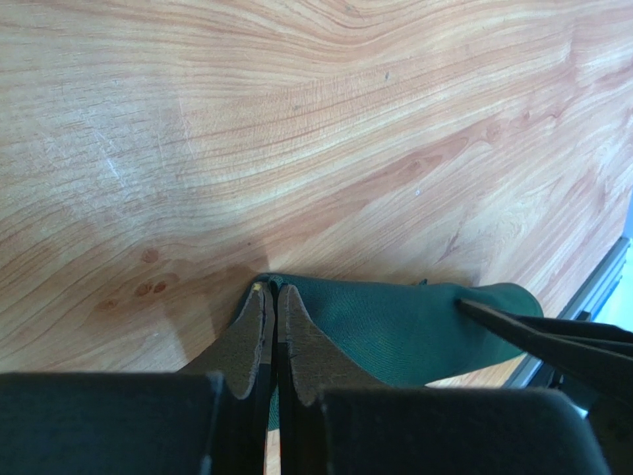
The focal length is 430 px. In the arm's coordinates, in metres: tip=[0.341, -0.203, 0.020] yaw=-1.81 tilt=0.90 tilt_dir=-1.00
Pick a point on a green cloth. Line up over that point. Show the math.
Green cloth: pixel (396, 325)
Spot straight below the gripper: (252, 285)
Offset right in the image ≈ 0.070 m
Offset up in the image ≈ -0.032 m
Image right, in the arm's axes = (cos(yaw), sin(yaw)) = (cos(-1.81), sin(-1.81)) = (-0.237, -0.972)
Image up, in the arm's axes = (-sin(yaw), cos(yaw)) = (0.972, -0.237)
Move = offset right × image right + offset up × image up = 0.070 × (-0.237, -0.972) + (-0.032) × (0.972, -0.237) = (-0.048, -0.060) m
New position = tip + move = (0.341, -0.203) + (-0.048, -0.060) = (0.293, -0.263) m
Distance to move = √((-0.048)² + (-0.060)²) = 0.077 m
Lined up before moving (within 0.02 m)? 0.077 ≥ 0.02, so no
